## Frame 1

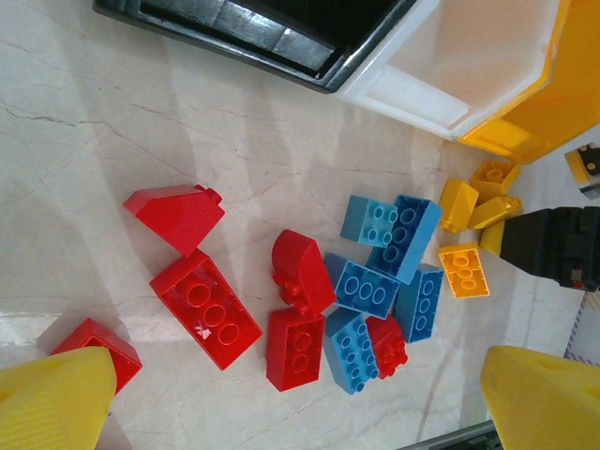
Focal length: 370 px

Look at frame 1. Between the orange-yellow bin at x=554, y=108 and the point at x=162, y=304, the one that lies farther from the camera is the orange-yellow bin at x=554, y=108.
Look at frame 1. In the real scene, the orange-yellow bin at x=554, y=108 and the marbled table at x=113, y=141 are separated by 0.35 m, point to point.
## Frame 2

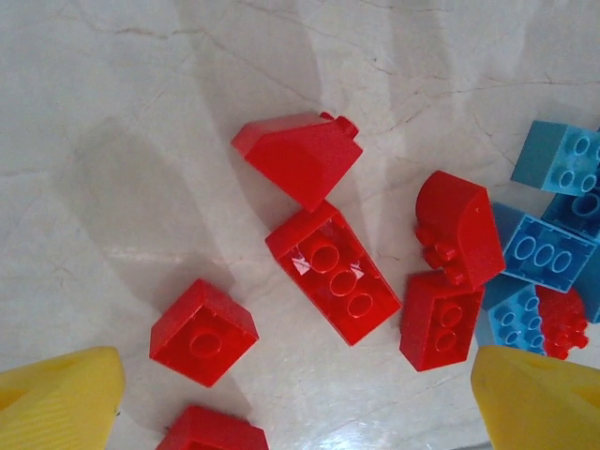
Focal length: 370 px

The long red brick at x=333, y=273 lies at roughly 0.16 m from the camera.
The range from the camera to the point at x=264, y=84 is 0.14 m.
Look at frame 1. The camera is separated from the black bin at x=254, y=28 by 0.16 m.
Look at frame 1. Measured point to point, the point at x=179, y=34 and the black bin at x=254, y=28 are 0.03 m apart.
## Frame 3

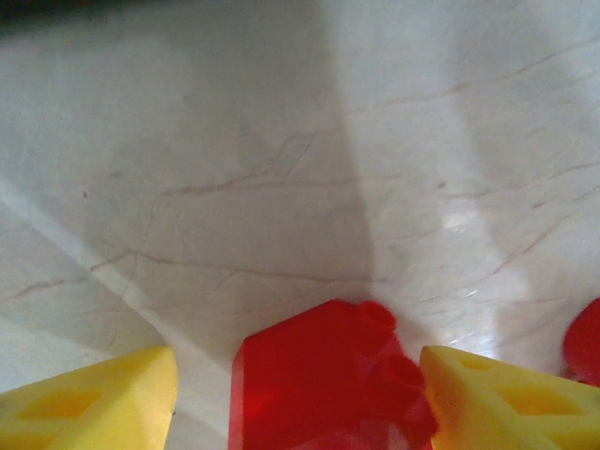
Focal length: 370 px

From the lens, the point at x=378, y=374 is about 0.07 m away.
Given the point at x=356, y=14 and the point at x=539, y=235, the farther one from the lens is the point at x=539, y=235.
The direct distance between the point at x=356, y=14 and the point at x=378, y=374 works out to 0.06 m.
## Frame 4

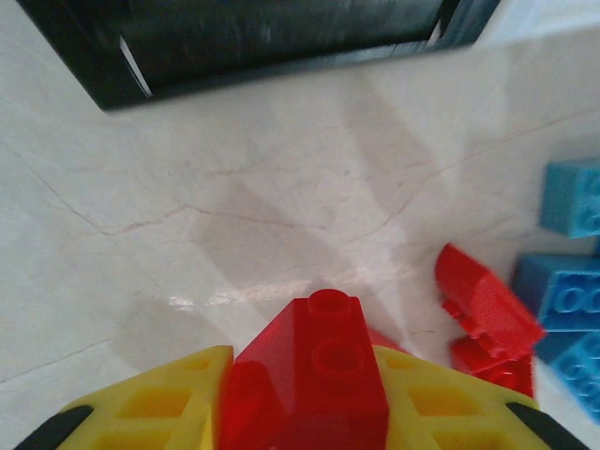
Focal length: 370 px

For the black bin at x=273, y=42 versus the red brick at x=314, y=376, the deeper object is the black bin.
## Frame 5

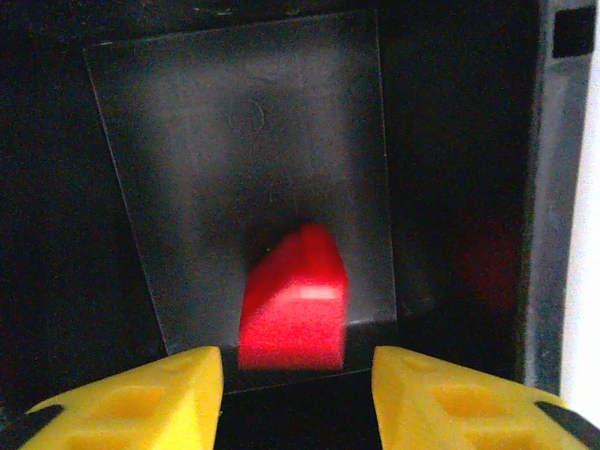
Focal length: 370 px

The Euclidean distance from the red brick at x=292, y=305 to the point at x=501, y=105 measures 0.07 m.
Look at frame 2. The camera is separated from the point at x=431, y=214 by 0.17 m.
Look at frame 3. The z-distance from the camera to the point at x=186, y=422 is 0.11 m.
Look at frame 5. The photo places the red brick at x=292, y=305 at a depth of 0.11 m.
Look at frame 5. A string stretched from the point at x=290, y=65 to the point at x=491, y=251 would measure 0.09 m.
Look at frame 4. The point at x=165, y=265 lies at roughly 0.16 m from the camera.
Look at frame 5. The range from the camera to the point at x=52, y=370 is 0.09 m.
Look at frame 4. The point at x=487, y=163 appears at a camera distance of 0.17 m.
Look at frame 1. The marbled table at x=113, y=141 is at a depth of 0.18 m.
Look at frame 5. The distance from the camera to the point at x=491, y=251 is 0.08 m.
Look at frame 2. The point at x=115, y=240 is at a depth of 0.15 m.
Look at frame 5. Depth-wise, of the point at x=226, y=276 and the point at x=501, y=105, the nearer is the point at x=501, y=105.
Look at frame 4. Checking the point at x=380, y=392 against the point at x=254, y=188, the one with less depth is the point at x=380, y=392.
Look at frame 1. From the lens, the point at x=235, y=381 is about 0.25 m away.
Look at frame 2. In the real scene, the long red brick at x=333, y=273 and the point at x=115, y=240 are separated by 0.09 m, point to point.
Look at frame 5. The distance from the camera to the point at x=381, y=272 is 0.15 m.
